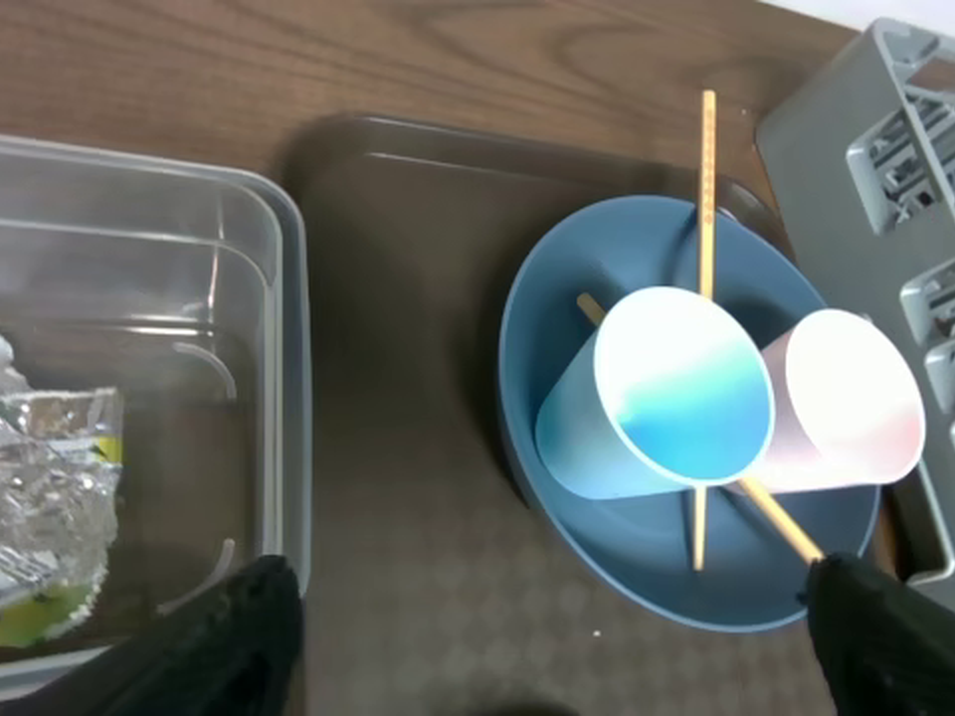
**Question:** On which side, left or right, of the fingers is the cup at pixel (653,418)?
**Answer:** Right

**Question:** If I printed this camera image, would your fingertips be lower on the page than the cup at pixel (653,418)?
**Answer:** Yes

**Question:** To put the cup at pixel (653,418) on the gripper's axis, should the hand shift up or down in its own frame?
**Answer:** Down

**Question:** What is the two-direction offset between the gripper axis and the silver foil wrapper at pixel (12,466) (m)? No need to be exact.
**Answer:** Left: 0.16m / down: 0.04m

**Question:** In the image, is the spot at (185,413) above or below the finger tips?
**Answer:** Above

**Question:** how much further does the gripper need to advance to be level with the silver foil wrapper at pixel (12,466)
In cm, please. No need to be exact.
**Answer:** Roughly 8cm

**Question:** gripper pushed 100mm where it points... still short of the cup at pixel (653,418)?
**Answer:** Yes

